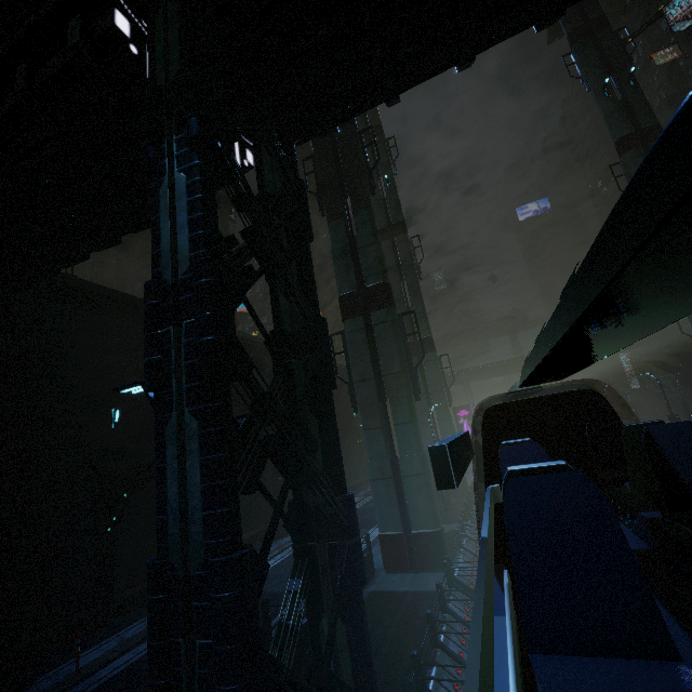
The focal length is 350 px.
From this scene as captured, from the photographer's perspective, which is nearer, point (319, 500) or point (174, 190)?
point (174, 190)

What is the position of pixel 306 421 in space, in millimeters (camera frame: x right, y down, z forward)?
(-690, 1314, 6051)

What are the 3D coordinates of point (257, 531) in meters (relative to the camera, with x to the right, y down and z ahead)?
(-5.46, 11.48, 21.42)

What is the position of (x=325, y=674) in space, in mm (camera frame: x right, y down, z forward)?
(-226, 3710, 3912)

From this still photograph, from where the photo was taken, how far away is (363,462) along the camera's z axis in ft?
133

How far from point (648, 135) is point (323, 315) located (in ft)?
203

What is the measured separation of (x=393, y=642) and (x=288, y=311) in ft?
25.4

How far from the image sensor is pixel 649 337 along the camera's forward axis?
4625cm

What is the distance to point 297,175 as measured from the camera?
23.3 ft

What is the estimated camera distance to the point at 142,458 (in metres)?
16.3

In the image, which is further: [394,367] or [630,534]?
[394,367]

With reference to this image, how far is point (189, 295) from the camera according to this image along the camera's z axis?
12.6 feet

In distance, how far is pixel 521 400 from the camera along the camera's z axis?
617 cm

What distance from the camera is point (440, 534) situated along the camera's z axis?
11.3 metres

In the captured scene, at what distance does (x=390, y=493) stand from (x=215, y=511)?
32.7 feet

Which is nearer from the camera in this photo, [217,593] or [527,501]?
[527,501]

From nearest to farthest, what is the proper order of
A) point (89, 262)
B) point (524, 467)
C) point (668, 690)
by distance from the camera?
point (668, 690) → point (524, 467) → point (89, 262)

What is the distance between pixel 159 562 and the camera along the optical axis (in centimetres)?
332

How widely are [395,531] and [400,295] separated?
1623 cm

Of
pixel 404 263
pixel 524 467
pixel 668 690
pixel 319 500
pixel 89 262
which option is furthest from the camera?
pixel 89 262

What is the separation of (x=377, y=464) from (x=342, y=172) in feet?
40.7

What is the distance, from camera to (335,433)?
5.76m

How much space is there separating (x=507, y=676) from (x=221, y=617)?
2790 mm
